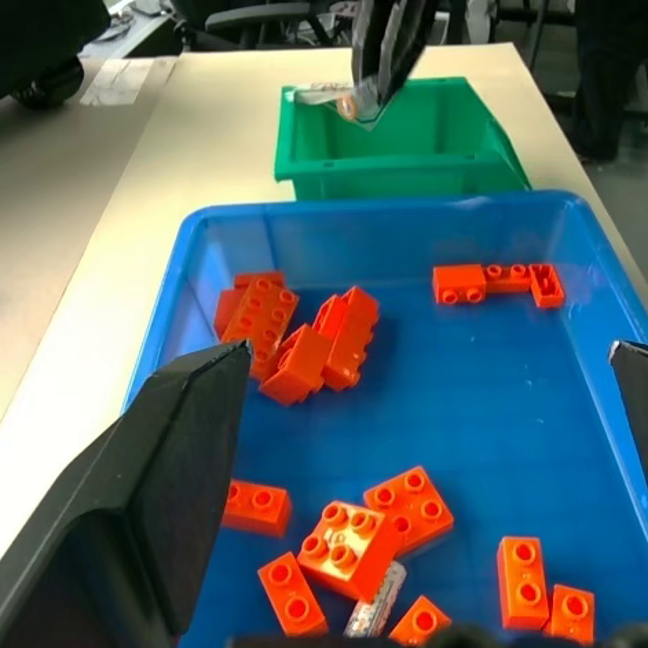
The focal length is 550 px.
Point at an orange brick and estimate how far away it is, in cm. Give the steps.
Position in the image: (416, 509)
Endpoints: (391, 480), (429, 541)
Apparent size = √((429 - 391)² + (541 - 480)²) = 72 px
Actual size ≈ 3.0 cm
Depth = focal length · actual size / apparent size = 550 · 3.0 / 72 = 22.9 cm
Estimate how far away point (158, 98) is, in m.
0.547
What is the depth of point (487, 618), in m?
0.210
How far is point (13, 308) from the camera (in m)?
0.335
